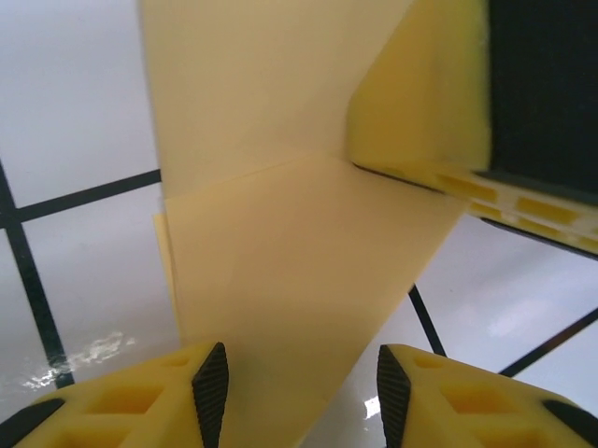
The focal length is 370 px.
Which of these two is further from the camera: the spot at (432, 368), the sheet at (299, 233)? The sheet at (299, 233)
Of the spot at (307, 95) and the spot at (97, 258), which has the smaller depth? The spot at (97, 258)
How long would a straight line from the spot at (165, 221) to the sheet at (299, 233) be (centimeters)? No need to be exact. 4 centimetres
